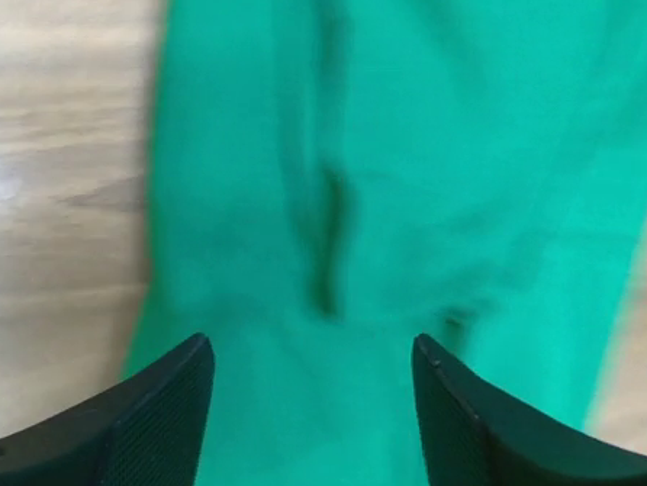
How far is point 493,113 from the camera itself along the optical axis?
0.782 ft

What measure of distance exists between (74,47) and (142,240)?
61mm

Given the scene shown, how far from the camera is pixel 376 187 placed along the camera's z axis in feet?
0.718

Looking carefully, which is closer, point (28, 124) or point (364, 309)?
point (28, 124)

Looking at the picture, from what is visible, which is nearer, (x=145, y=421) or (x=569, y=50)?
(x=145, y=421)

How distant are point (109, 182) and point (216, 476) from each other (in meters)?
0.113

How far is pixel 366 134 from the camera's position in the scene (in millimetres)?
215

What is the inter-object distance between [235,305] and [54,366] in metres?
0.062

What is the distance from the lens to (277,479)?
0.718 ft

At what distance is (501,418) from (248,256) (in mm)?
126

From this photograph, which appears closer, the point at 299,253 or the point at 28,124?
the point at 28,124

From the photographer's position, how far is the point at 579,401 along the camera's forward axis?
11.18 inches

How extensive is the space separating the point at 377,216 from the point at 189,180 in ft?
0.240

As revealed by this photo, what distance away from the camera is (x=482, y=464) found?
9.3 cm

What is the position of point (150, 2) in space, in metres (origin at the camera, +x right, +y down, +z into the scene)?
(-0.054, -0.074, 0.181)

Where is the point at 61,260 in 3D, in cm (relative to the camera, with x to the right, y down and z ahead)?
(-8.2, 0.6, 17.9)

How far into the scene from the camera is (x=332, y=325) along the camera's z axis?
220 mm

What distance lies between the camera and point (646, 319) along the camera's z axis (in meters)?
0.305

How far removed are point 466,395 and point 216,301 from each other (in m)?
0.113

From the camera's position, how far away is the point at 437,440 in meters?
0.128

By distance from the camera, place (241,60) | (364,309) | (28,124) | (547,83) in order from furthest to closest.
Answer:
(547,83), (364,309), (241,60), (28,124)

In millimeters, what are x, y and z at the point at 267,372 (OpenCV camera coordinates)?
(-21, 49, 211)

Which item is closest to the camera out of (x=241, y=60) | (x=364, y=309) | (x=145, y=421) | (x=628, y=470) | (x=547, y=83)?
(x=628, y=470)
